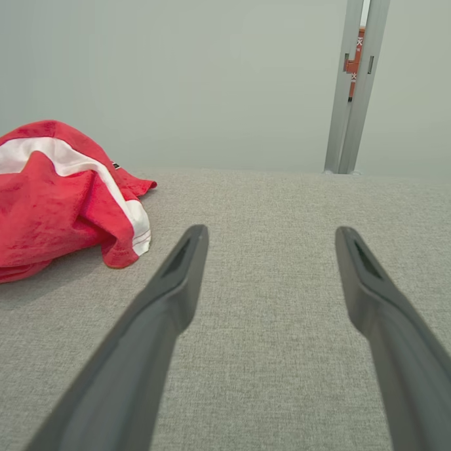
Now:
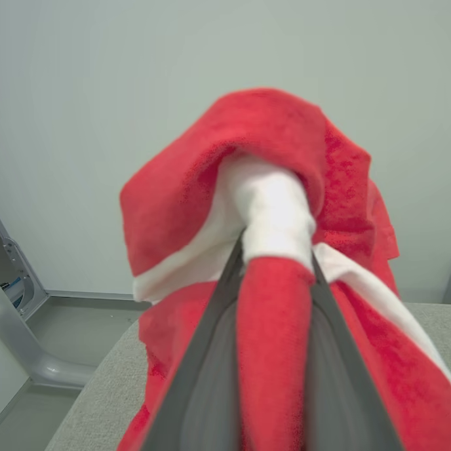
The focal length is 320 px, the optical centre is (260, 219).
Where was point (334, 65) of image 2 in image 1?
[218, 20]
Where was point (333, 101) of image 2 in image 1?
[220, 48]
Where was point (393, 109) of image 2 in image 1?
[262, 56]
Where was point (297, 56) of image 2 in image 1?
[191, 11]
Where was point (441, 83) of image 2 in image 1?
[293, 38]
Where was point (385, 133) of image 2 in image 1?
[258, 75]
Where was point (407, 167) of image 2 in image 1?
[277, 103]
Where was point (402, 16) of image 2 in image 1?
out of view
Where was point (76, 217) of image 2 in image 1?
out of view
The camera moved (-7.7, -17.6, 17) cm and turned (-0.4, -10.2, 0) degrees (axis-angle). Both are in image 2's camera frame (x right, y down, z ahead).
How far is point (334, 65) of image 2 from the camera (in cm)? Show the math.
Match in image 1: (218, 20)
Lens distortion: small
Without the rotation = (218, 20) rotated by (0.4, 10.2, 0) degrees = (275, 18)
Shift in x = 275 - 334 = -59 px
Pixels from centre = 275 - 260 = 15 px
Depth = (focal length * move right - pixels from centre * move ahead) / shift = (320 * (-7.7) - 15 * 17) / (-59) = (-2464 - 255) / (-59) = -2719 / (-59) = 46.1 cm
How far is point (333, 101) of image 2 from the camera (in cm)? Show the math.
Match in image 1: (220, 48)
Lens distortion: small
Without the rotation = (220, 48) rotated by (0.4, 10.2, 0) degrees = (277, 46)
Shift in x = 277 - 333 = -56 px
Pixels from centre = 277 - 260 = 17 px
Depth = (focal length * move right - pixels from centre * move ahead) / shift = (320 * (-7.7) - 17 * 17) / (-56) = (-2464 - 289) / (-56) = -2753 / (-56) = 49.2 cm
